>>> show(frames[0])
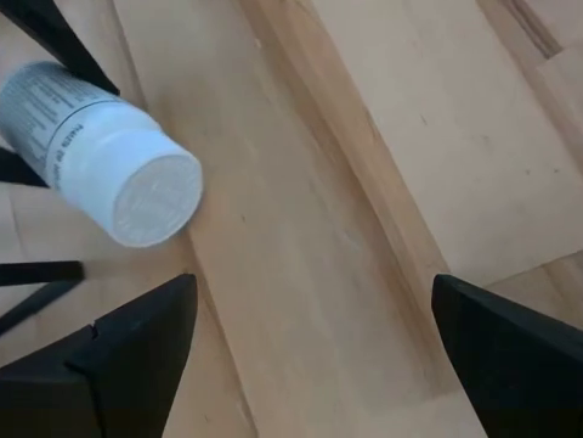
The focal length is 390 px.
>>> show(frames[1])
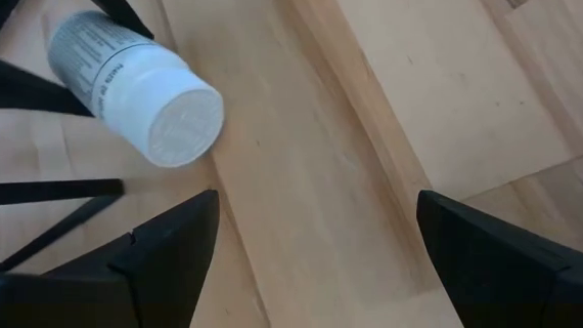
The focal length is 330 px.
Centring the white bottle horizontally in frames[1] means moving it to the right.
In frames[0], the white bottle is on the left.
